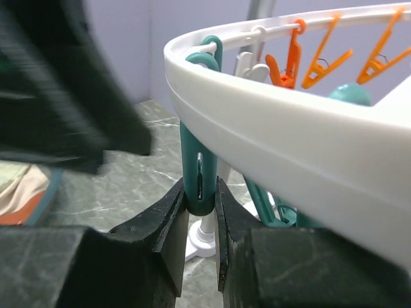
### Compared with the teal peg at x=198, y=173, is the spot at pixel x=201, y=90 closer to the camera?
yes

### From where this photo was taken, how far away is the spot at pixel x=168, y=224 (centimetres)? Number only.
8

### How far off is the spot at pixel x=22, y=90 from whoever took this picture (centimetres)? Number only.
9

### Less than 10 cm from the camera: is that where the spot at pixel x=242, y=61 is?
no

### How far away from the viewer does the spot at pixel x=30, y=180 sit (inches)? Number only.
17

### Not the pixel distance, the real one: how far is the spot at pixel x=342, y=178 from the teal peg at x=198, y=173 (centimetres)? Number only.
7

